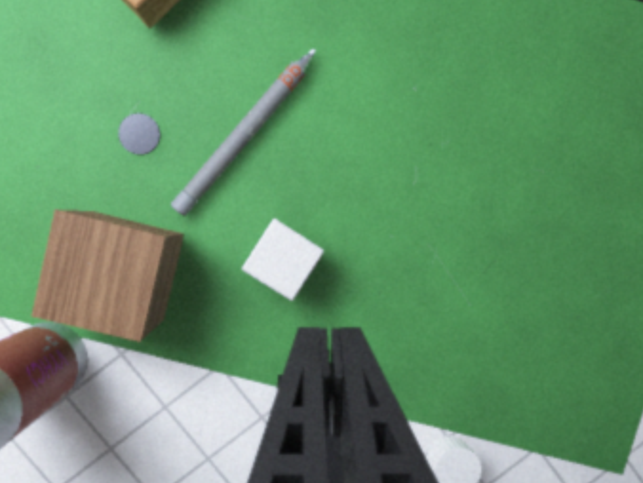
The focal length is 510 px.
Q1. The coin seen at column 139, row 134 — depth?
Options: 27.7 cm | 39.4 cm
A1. 27.7 cm

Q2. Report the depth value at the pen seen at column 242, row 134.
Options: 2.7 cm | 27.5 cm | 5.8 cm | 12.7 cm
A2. 27.5 cm

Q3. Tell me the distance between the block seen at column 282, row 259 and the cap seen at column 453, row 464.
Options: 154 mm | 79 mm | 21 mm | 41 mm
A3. 154 mm

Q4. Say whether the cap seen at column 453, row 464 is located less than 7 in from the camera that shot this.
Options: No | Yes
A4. No

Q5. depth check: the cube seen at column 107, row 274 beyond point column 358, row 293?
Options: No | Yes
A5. No

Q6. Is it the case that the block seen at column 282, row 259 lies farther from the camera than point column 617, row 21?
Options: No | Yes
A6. No

